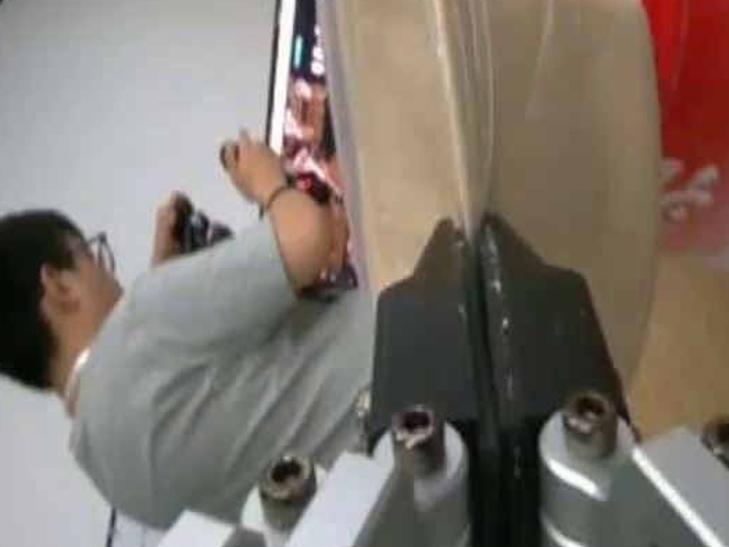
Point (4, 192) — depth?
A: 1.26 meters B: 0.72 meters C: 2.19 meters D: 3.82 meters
D

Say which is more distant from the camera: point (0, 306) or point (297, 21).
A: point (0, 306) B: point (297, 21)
B

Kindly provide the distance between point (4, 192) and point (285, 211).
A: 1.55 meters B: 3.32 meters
B

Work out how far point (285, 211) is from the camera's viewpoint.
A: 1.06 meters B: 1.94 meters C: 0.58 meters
A

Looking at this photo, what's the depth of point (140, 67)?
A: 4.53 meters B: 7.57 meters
A

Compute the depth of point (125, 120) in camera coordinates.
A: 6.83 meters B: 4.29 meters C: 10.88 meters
B

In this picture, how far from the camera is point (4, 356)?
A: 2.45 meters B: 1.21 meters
B

